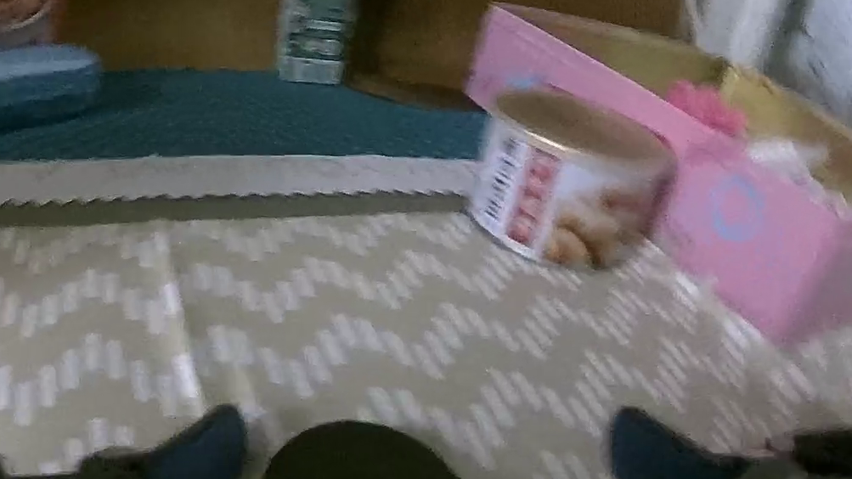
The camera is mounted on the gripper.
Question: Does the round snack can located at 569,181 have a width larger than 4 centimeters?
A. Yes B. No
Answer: A. Yes

